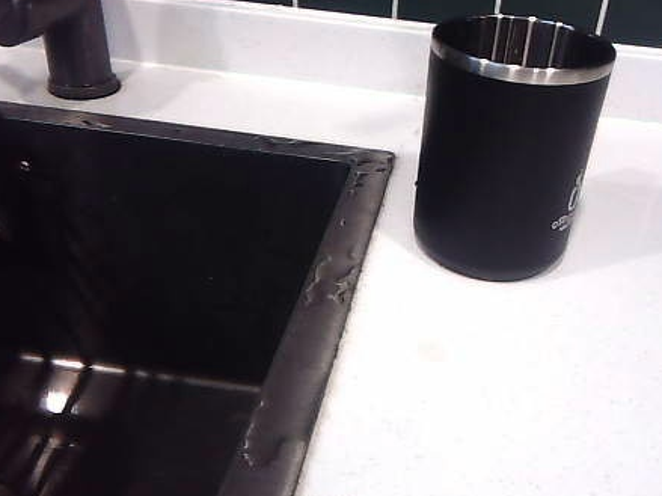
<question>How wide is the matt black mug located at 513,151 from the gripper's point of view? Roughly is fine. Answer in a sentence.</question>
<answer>The physical width of the matt black mug located at 513,151 comes out to 79 mm.</answer>
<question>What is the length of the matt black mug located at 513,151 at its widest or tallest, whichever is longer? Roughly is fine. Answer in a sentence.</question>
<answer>The longest visible dimension of the matt black mug located at 513,151 is 134 mm.</answer>
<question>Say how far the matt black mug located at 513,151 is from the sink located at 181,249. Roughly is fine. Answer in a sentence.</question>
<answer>Measured point to point, the matt black mug located at 513,151 and the sink located at 181,249 are 273 mm apart.</answer>
